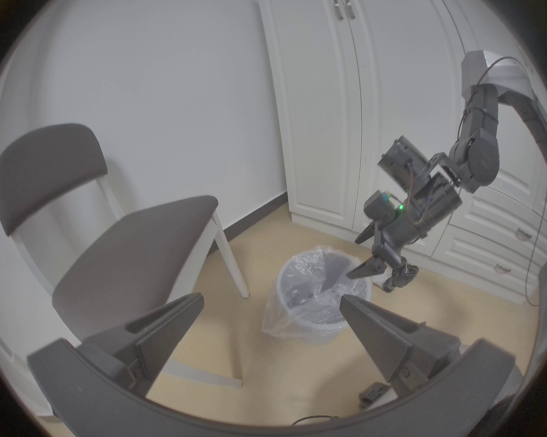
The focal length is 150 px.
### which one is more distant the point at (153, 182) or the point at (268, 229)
That would be the point at (268, 229).

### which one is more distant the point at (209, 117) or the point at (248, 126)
That would be the point at (248, 126).

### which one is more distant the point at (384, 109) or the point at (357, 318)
That would be the point at (384, 109).

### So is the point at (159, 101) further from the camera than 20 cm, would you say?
Yes.

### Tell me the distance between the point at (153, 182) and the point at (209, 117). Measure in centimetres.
About 40.4 cm, straight-line.

